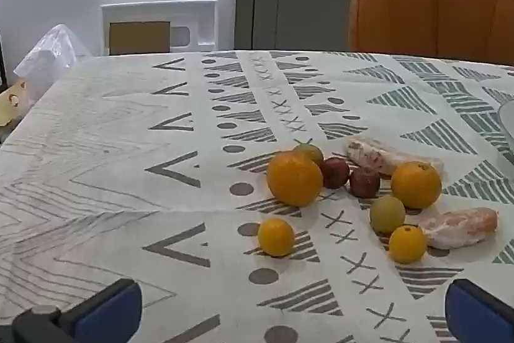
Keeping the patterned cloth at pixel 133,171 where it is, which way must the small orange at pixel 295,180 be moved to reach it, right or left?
Left
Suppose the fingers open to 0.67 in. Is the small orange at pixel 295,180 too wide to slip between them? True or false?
True
